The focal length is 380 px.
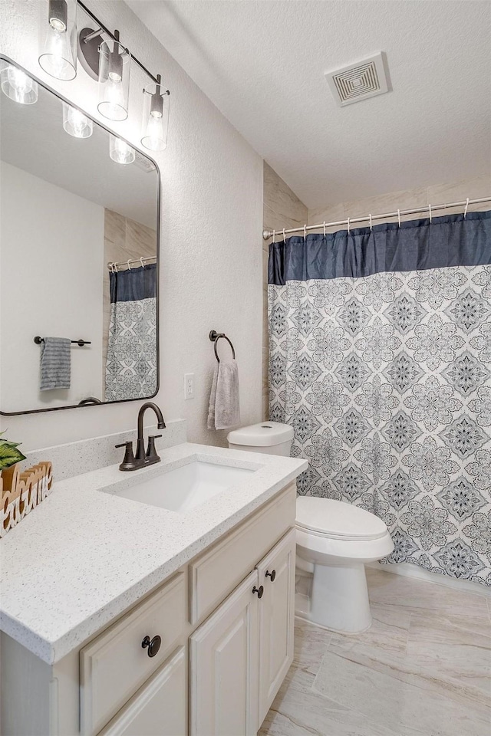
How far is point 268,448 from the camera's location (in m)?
1.90

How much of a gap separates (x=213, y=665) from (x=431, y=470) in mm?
1567

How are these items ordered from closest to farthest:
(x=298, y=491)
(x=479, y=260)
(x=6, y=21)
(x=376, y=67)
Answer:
(x=6, y=21) < (x=376, y=67) < (x=479, y=260) < (x=298, y=491)

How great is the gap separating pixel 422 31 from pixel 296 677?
2506 millimetres

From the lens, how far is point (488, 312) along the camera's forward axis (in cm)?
189

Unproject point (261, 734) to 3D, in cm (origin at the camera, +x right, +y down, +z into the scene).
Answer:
(5, 118, 123)

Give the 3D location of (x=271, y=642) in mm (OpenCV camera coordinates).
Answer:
(82, 850, 1181)

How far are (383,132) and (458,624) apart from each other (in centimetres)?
247

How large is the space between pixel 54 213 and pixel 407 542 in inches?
88.0

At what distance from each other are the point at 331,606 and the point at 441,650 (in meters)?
0.46

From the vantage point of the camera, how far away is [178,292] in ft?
5.21

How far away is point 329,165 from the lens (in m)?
2.37

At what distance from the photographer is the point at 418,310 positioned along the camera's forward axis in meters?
2.04

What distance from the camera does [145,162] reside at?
1.38 metres

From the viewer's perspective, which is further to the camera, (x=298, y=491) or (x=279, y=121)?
(x=298, y=491)

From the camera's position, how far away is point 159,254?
4.81 ft

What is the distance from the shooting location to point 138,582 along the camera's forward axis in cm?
61

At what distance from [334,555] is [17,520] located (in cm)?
126

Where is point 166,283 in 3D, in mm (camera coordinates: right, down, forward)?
(-315, -339, 1524)

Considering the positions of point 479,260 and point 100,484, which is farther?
point 479,260

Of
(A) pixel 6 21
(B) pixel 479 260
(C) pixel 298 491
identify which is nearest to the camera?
(A) pixel 6 21

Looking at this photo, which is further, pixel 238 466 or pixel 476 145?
pixel 476 145

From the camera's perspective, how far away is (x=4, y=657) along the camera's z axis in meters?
0.64
